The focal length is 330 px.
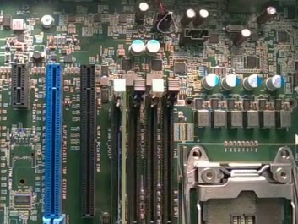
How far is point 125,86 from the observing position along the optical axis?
204mm

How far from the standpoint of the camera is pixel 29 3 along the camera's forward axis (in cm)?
20.7

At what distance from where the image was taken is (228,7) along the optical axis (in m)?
0.223

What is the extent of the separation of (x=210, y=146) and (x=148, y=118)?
0.044m

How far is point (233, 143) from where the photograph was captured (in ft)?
0.713

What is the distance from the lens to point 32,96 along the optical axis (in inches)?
7.89

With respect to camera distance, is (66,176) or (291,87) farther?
(291,87)

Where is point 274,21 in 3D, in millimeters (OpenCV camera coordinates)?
(81, -59, 231)

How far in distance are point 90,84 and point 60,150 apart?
4.4 centimetres

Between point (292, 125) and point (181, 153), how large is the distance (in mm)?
75

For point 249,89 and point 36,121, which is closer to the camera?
point 36,121

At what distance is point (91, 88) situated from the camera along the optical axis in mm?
200

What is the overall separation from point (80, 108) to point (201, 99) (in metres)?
0.076

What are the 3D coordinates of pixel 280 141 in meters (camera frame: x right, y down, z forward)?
(0.083, 0.019, 0.223)

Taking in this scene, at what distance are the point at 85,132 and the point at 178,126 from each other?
0.058 m

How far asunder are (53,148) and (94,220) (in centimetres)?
5.1

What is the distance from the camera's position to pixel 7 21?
0.202 metres

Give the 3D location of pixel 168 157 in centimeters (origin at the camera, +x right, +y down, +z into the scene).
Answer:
(1.2, 2.8, 20.8)

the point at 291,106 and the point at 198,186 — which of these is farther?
the point at 291,106

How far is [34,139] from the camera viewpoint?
198 mm

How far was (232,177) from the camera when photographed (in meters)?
0.208
